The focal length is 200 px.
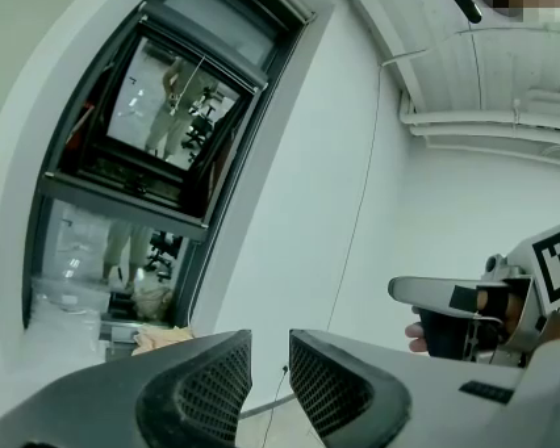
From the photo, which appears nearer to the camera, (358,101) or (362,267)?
(358,101)

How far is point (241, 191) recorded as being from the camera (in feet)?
2.880

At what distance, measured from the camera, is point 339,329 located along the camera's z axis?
1.470 m

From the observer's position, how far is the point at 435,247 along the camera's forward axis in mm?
1521

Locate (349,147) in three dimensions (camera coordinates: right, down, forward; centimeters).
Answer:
(39.9, -44.2, 109.4)

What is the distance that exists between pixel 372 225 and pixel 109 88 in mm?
1844

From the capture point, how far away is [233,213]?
2.849 ft

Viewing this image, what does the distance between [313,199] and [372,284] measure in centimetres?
121.2

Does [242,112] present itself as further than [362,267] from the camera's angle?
No

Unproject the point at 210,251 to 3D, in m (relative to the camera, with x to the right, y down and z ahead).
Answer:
(-0.325, 0.130, 0.903)

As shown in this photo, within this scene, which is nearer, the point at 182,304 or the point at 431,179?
the point at 182,304

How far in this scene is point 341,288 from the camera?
1.322 meters

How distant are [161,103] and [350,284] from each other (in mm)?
1805

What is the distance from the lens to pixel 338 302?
1.341m

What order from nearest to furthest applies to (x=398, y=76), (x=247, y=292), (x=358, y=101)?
(x=247, y=292)
(x=358, y=101)
(x=398, y=76)

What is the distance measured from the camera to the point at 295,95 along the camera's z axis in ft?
2.656

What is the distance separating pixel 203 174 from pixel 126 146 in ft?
1.996

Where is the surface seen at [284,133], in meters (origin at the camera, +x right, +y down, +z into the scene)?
(0.021, -0.370, 0.778)

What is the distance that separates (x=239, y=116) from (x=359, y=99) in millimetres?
749

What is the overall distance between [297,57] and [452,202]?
1744 mm

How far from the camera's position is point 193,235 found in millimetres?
891

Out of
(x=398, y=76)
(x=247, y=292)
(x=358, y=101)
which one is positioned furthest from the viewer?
(x=398, y=76)

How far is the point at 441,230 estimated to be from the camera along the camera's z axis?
1.527 metres
